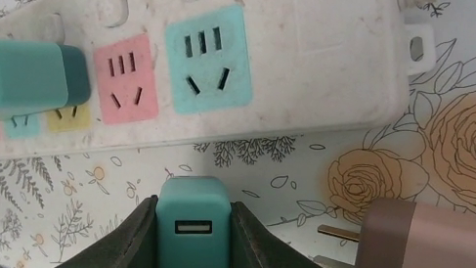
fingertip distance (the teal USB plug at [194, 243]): 2.3 cm
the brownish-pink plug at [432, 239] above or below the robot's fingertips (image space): below
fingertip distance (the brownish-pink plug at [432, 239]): 7.9 cm
